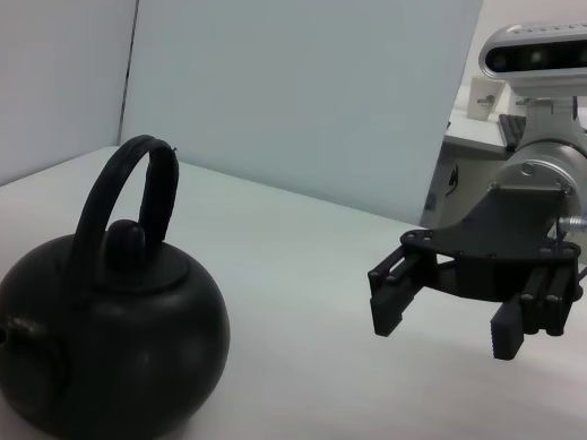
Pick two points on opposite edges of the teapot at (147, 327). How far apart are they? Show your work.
True size ≈ 12.1 cm
Edges: (51, 241), (214, 387)
Size in pixels = sqrt((214 - 51)^2 + (387 - 241)^2) = 219 px
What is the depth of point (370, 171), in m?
0.817
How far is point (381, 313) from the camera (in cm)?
34.8
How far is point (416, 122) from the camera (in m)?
0.786
